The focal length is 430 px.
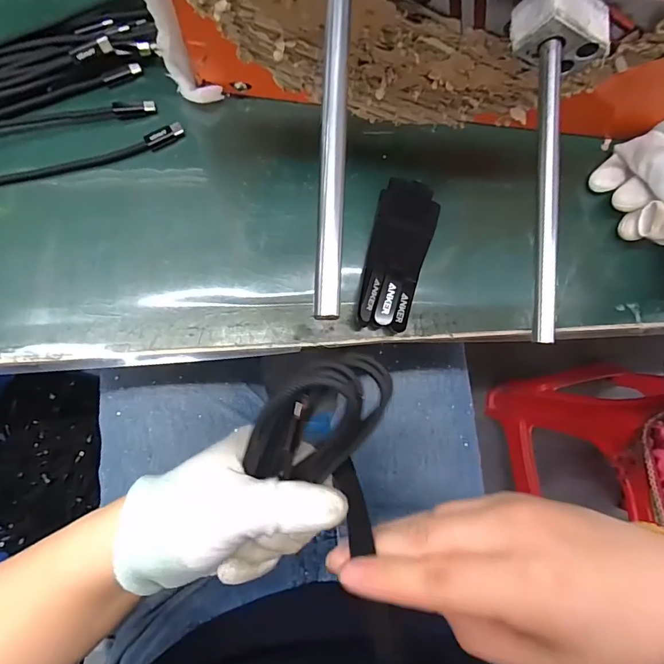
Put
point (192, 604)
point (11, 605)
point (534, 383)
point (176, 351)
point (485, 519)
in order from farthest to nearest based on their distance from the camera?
point (534, 383) > point (192, 604) > point (176, 351) > point (11, 605) > point (485, 519)

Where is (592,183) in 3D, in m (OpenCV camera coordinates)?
(0.191, -0.109, 0.317)

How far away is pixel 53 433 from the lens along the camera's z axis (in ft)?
2.944

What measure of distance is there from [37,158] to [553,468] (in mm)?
1413

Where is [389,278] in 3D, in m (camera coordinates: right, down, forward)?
(0.039, -0.036, 0.291)

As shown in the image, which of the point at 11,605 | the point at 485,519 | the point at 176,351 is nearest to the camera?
the point at 485,519

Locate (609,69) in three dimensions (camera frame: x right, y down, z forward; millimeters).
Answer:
(134, -127, 208)

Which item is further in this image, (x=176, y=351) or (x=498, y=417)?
(x=498, y=417)

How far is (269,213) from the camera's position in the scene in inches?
11.75

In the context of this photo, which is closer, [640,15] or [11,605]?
[640,15]

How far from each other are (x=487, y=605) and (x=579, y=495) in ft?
4.165

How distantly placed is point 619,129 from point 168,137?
0.328 meters

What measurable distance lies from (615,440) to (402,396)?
54.0cm

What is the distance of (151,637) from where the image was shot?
0.379 m

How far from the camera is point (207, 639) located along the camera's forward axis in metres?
0.334

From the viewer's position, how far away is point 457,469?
1.576ft

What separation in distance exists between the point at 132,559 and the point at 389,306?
0.198 m

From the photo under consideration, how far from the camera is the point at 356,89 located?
232mm

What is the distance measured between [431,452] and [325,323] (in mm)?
254

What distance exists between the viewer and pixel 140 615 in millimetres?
396

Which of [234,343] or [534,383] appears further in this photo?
[534,383]

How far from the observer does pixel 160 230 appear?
29.1cm

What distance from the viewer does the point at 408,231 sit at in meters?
0.295
